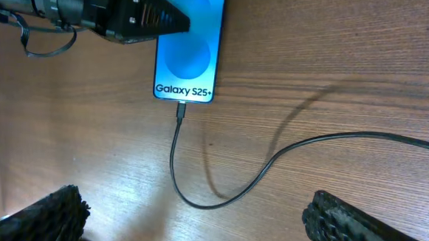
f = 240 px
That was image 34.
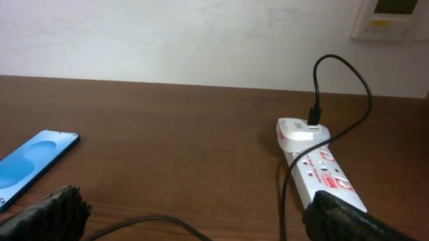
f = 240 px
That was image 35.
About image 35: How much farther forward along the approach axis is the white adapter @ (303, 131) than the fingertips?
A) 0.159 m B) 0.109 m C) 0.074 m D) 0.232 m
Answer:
D
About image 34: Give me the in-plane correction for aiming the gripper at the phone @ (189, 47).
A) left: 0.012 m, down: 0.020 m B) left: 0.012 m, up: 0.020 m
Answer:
B
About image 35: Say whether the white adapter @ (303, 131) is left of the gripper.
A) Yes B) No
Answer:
B
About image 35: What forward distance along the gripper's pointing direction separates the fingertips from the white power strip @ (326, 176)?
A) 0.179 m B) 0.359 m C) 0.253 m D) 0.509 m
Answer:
A
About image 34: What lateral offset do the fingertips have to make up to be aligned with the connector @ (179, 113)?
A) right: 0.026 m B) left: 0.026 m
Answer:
B
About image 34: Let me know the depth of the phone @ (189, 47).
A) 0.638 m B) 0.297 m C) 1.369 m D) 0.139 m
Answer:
B
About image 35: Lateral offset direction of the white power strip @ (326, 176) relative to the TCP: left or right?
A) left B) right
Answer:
B
